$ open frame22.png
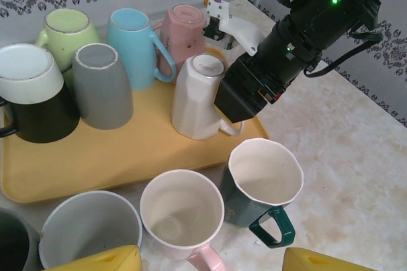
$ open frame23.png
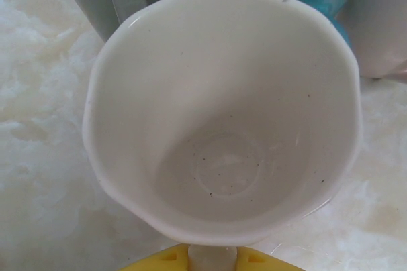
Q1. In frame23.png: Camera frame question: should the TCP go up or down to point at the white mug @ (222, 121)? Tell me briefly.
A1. Up.

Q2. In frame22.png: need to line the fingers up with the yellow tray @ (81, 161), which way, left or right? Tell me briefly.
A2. Left, no doubt.

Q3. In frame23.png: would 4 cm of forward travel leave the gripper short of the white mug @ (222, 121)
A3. yes

